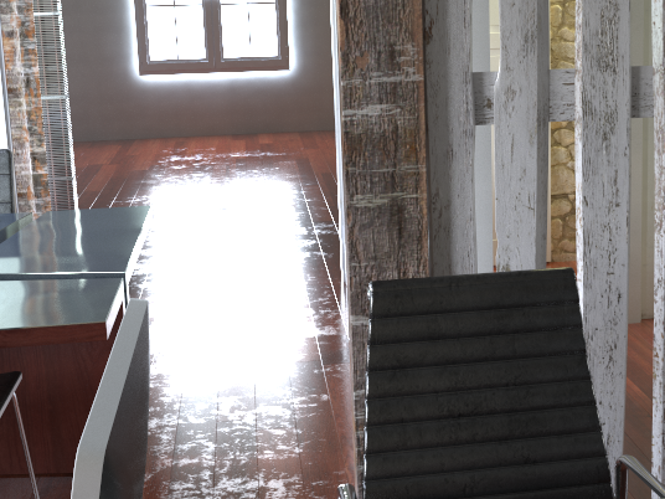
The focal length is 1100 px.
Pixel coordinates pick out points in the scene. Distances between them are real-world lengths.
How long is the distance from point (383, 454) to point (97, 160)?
8875mm

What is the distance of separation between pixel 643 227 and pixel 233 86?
7618 millimetres

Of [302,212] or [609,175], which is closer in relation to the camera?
[609,175]

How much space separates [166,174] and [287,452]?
6094 mm

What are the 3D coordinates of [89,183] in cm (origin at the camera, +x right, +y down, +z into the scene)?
(-201, -56, 943)

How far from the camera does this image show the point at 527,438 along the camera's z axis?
216 centimetres

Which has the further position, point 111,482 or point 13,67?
point 13,67

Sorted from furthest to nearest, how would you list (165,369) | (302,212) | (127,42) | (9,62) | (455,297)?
1. (127,42)
2. (302,212)
3. (9,62)
4. (165,369)
5. (455,297)

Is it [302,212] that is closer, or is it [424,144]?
[424,144]

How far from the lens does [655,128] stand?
8.09 feet

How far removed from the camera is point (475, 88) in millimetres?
2416

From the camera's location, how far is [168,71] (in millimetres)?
11794

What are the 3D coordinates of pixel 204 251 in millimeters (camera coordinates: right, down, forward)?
(-779, 7, 6862)

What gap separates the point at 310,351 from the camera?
4.92 meters

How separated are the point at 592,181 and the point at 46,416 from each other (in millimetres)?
2144

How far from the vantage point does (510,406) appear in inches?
85.2

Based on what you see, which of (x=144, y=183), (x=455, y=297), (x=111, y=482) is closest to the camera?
(x=111, y=482)

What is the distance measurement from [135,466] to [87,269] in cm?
276

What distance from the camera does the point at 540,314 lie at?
2.17 meters

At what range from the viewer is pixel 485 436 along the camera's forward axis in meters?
2.15

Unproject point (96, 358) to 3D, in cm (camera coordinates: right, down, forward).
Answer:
(-77, 35, 373)

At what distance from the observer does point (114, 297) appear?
11.5ft

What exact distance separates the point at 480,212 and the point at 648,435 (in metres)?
1.53
